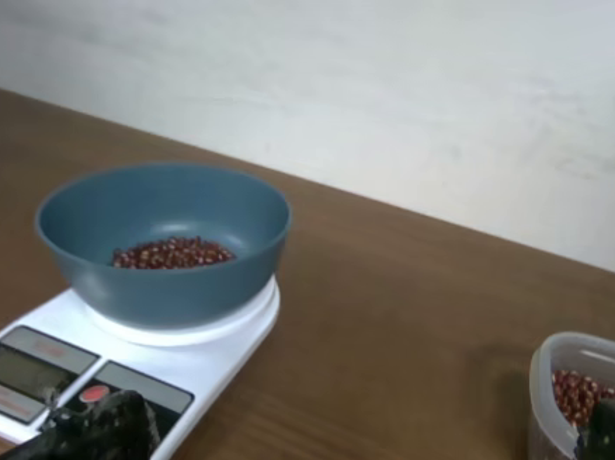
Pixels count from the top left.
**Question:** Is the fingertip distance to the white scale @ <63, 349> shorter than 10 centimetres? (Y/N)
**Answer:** N

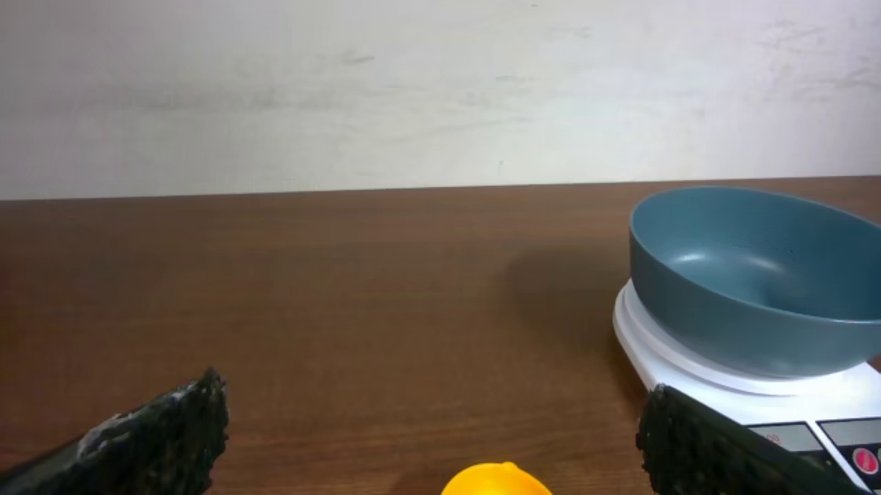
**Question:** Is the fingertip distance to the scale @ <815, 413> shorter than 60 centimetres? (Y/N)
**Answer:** Y

